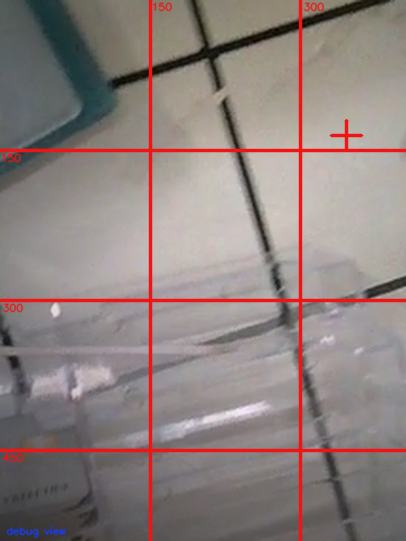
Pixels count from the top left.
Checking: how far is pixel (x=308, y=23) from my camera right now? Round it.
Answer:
28 centimeters
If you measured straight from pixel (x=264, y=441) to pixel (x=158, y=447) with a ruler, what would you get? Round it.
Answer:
4 centimeters
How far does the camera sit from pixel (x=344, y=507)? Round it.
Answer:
29 centimeters
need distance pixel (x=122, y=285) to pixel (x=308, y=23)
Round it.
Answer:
11 centimeters
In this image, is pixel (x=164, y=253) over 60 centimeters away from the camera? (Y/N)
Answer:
N
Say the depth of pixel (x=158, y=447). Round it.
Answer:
27 centimeters
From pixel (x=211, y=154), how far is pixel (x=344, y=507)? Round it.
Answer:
14 centimeters
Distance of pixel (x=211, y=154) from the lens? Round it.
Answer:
27 centimeters
